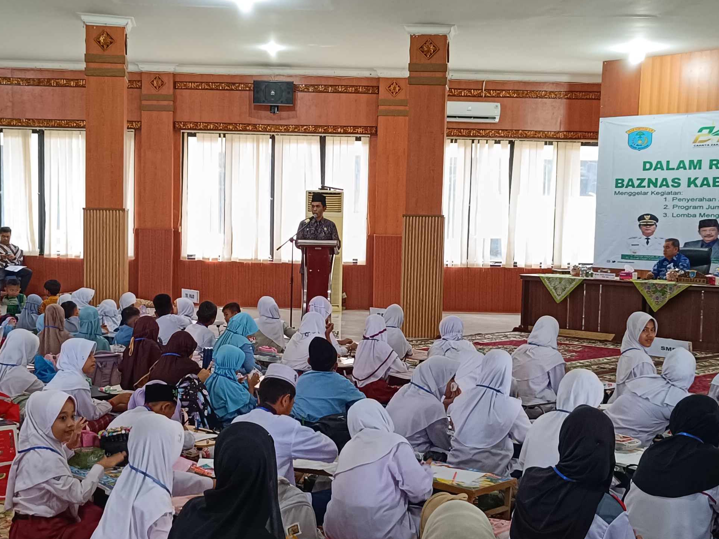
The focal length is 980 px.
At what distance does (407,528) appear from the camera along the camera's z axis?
4514mm

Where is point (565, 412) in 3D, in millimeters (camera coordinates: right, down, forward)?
(1038, 726, 4935)

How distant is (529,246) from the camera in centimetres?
1513

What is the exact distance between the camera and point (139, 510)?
12.8 feet

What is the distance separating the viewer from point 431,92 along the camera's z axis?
1121cm

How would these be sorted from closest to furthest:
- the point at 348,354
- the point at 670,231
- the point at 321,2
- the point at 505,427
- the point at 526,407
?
the point at 505,427 < the point at 526,407 < the point at 348,354 < the point at 321,2 < the point at 670,231

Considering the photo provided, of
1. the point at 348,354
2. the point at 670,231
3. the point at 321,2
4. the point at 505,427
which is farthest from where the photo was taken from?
the point at 670,231

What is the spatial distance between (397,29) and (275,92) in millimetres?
3292

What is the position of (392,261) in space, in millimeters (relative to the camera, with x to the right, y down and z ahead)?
(496, -106, 14952)

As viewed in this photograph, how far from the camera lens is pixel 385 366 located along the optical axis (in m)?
7.72

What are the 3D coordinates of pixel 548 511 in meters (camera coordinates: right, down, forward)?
(0.60, 0.77, 3.08)

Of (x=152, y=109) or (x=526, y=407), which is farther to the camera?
(x=152, y=109)

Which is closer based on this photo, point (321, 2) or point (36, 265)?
point (321, 2)

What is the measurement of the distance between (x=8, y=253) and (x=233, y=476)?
480 inches

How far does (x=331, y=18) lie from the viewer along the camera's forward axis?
1145 centimetres

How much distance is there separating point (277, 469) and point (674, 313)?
29.8ft

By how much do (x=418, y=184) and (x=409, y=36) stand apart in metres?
1.94

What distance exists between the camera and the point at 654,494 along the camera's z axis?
399 cm

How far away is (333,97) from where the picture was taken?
49.4 feet

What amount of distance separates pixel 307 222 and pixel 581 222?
5.17 metres

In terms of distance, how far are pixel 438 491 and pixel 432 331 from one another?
6903 mm

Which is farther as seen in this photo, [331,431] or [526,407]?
[526,407]

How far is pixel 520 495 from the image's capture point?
315 cm
